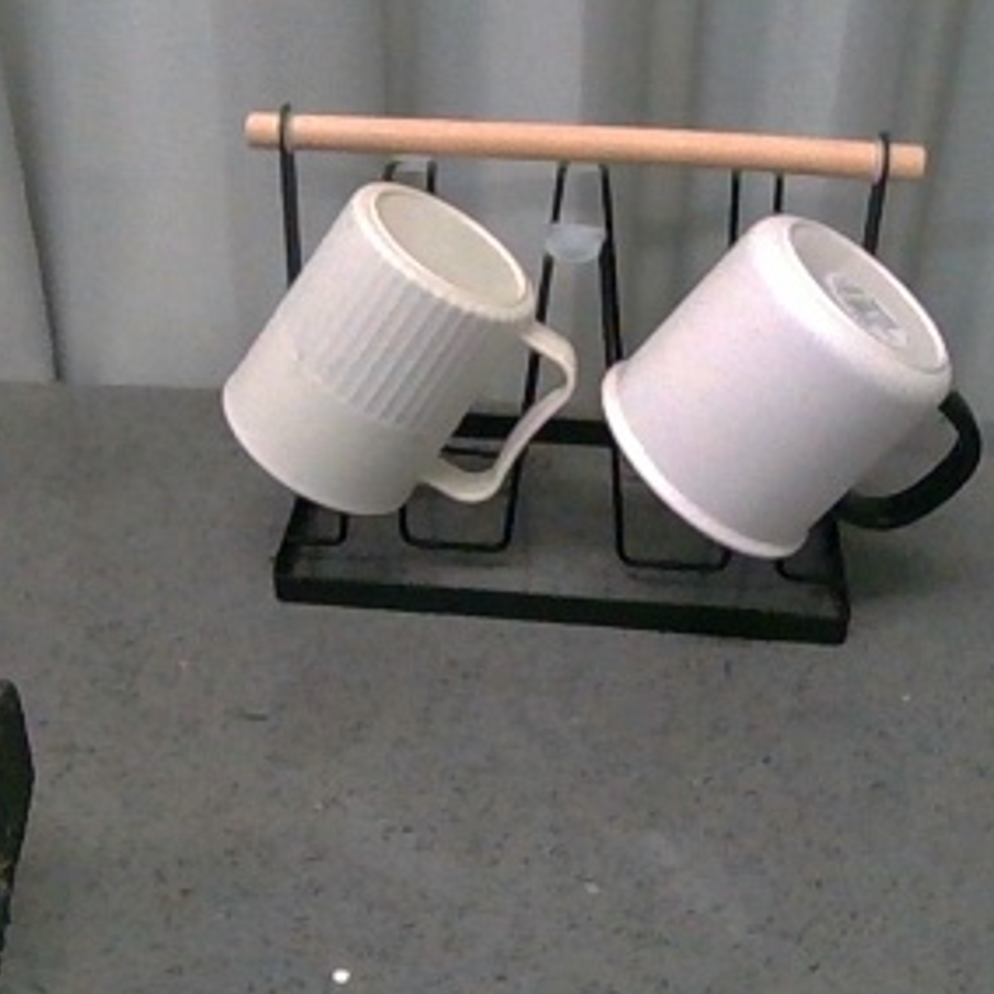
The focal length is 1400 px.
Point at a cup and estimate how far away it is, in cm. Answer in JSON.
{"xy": [407, 309], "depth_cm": 46.7}
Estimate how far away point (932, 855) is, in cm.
44.6
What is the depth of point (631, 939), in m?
0.418
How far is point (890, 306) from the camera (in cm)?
48.0
